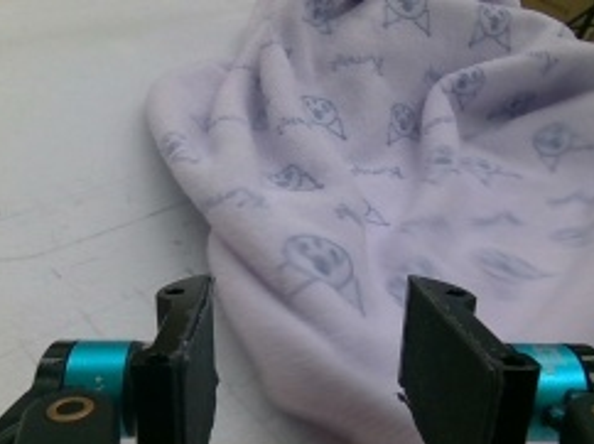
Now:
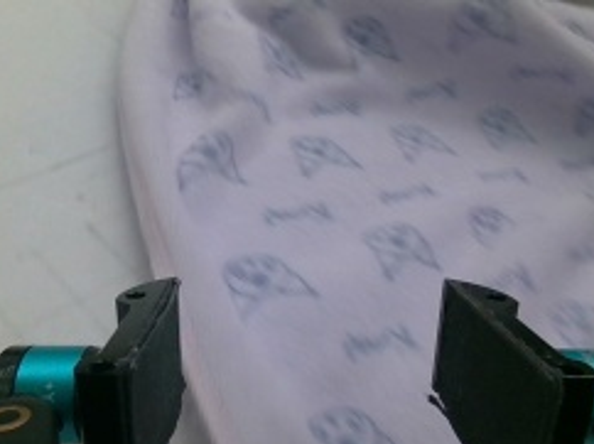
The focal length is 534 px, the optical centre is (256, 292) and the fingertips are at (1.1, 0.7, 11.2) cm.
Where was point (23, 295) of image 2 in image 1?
[130, 332]
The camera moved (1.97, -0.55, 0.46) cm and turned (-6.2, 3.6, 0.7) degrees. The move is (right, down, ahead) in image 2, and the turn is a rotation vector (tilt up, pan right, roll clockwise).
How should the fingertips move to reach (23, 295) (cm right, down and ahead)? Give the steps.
Same point in image 1: (130, 332)
Lens distortion: small
Without the rotation = (130, 332) rotated by (6.2, -3.6, -0.7) degrees = (94, 276)
Shift in x = 94 - 23 = 71 px
Pixels from centre = 94 - 256 = -162 px
Depth = (focal length * move right - pixels from centre * move ahead) / shift = (534 * 1.97 - (-162) * 0.46) / 71 = (1051.98 - (-74.52)) / 71 = 1126.5 / 71 = 15.9 cm
Right of the camera = (x - centre x) * depth / focal length = (23 - 256) * 15.9 / 534 = -6.9 cm
Down from the camera = (y - centre y) * depth / focal length = (295 - 292) * 15.9 / 534 = 0.1 cm
Offset = (right, down, depth) - fingertips = (-6.9, 0.1, 15.9) - (1.1, 0.7, 11.2) = (-8.0, -0.6, 4.7) cm
Between the fingers? no
